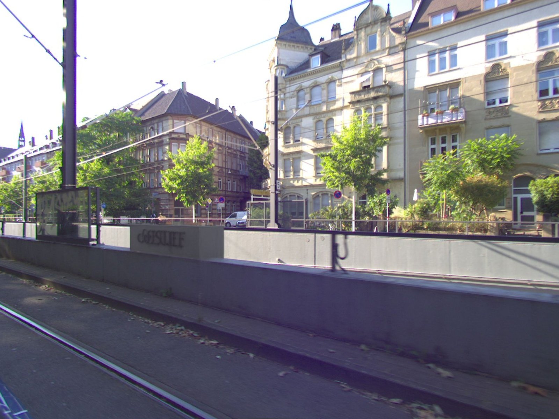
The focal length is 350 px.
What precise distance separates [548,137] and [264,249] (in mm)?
22344

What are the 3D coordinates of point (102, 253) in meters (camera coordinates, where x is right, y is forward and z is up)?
(-3.37, 6.54, -0.81)

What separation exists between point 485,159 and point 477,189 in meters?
4.87

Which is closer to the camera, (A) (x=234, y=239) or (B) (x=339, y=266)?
(B) (x=339, y=266)

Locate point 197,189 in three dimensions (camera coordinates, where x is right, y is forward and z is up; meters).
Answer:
(-7.32, 31.02, 1.74)

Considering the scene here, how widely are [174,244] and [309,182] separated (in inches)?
782

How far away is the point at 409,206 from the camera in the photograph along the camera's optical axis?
97.2ft

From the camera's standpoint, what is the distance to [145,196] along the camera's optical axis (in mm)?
49134

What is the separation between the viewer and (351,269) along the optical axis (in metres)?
12.1

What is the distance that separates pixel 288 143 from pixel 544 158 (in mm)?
21736

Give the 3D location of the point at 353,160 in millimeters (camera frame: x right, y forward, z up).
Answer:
(4690, 22338, 3058)

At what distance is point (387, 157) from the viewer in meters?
30.1

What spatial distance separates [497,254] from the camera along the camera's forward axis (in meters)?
9.57

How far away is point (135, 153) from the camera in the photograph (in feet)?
181

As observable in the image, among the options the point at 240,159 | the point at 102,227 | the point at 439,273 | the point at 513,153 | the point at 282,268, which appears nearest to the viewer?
the point at 102,227

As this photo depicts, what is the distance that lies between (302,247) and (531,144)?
20966 millimetres

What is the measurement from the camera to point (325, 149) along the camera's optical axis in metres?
34.2

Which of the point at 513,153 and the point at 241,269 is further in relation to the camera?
the point at 513,153

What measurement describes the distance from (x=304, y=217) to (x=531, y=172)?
20.3m

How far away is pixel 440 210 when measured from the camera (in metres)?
24.3

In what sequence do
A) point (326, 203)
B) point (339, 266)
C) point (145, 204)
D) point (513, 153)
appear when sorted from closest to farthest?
point (339, 266), point (513, 153), point (326, 203), point (145, 204)

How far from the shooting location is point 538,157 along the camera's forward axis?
24507 mm
